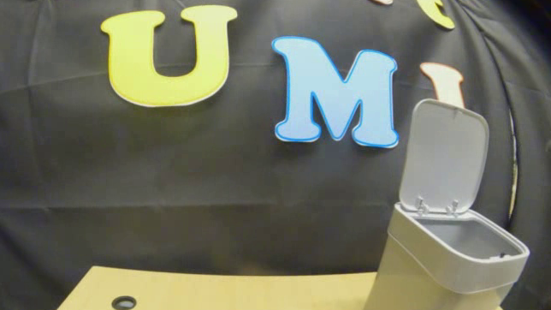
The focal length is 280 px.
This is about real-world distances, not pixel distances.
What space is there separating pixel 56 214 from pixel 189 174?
397 mm

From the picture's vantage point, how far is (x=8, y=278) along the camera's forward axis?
0.480 meters

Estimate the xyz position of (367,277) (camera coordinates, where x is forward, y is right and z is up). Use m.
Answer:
(0.680, 0.290, -0.358)

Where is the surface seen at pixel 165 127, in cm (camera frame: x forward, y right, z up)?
(60.0, -24.9, 8.0)

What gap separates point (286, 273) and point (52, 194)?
694 mm

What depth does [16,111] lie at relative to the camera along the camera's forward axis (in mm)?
487

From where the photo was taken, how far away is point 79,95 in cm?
53.8

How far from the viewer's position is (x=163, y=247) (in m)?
0.614

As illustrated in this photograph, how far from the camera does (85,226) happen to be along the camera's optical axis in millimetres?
561

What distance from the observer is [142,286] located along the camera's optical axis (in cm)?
50.6

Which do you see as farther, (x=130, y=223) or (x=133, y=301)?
(x=130, y=223)

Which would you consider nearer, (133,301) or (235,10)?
(133,301)

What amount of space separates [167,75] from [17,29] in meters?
0.521

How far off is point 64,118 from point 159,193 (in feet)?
1.102

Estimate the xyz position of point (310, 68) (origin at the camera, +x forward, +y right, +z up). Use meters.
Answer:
(0.655, 0.101, 0.242)

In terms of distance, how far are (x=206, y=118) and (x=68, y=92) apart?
0.359 meters

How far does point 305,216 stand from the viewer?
0.687m

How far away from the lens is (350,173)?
68.3 centimetres

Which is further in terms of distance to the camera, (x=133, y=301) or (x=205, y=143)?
(x=205, y=143)

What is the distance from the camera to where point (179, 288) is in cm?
53.1

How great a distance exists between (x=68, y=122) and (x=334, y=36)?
2.373 feet
